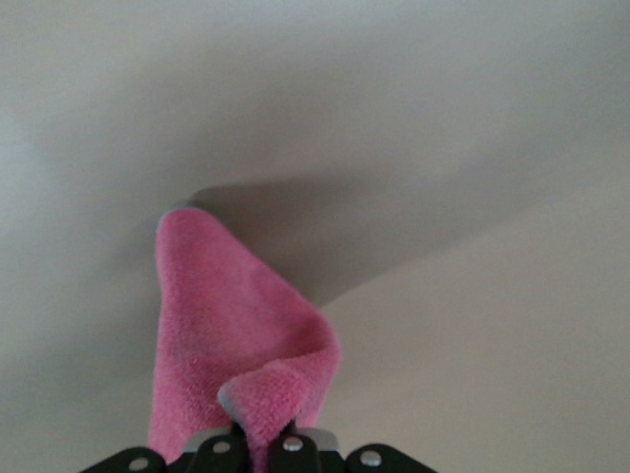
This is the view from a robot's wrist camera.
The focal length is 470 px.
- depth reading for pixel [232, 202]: 282 millimeters.
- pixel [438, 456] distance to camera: 375 millimeters.
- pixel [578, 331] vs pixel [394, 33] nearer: Pixel [394, 33].
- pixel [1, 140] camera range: 263 millimeters.
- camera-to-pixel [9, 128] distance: 261 millimeters.
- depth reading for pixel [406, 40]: 247 millimeters.
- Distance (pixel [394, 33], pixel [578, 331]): 238 millimeters.
